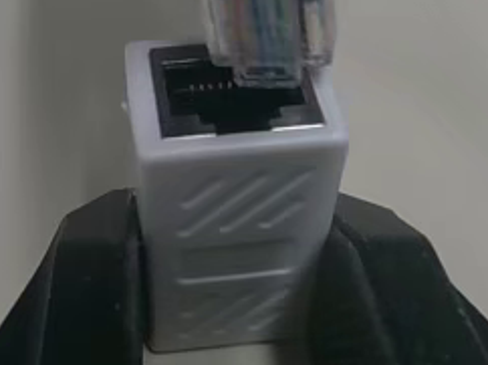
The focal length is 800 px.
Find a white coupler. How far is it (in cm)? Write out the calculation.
Pixel: (232, 194)
Edge pixels: (138, 199), (339, 182)
Span in the image = √((339 − 138)² + (199 − 182)²) = 202 px
True span ≈ 2.0 cm
Distance from the camera = focal length × true span ÷ span in the image = 800 × 2.0 ÷ 202 = 7.9 cm
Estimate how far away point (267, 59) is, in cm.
7.4
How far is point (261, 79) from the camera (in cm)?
7.5
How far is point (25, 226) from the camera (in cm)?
11.1
